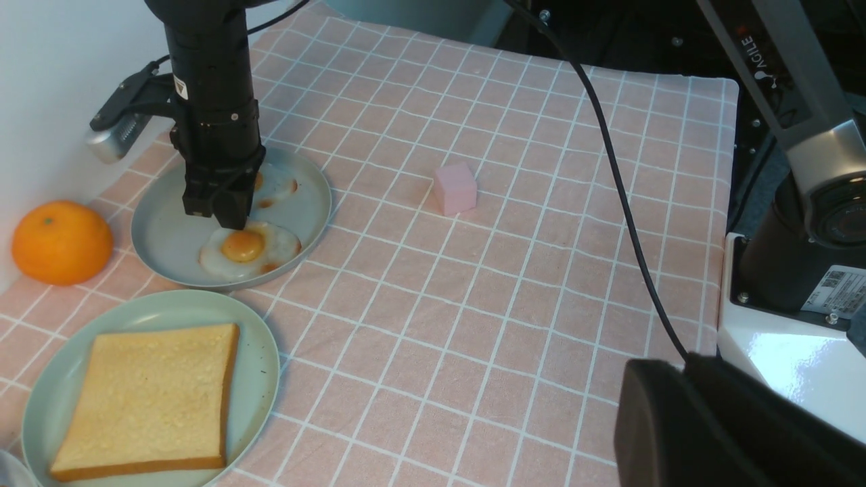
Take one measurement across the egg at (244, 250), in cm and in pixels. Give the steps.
Actual size ≈ 9.5 cm
Opposite edges: (199, 262), (297, 237)
Apparent size = sqrt((297 - 199)^2 + (262 - 237)^2) = 101 px
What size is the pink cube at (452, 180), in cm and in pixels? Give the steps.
Actual size ≈ 5.1 cm
Opposite edges: (447, 165), (463, 210)
Apparent size = sqrt((463 - 447)^2 + (210 - 165)^2) = 48 px
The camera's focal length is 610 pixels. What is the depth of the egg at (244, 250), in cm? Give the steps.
Depth = focal length * actual size / apparent size = 610 * 9.5 / 101 = 57.4 cm
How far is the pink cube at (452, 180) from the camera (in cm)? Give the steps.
Depth = focal length * actual size / apparent size = 610 * 5.1 / 48 = 64.8 cm
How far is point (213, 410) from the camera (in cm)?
47.1
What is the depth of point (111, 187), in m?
0.662
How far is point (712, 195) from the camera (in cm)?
66.9
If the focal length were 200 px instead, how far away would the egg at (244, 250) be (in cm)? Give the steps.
Depth = focal length * actual size / apparent size = 200 * 9.5 / 101 = 18.8 cm
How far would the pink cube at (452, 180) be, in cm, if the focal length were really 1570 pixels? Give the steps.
Depth = focal length * actual size / apparent size = 1570 * 5.1 / 48 = 166.8 cm
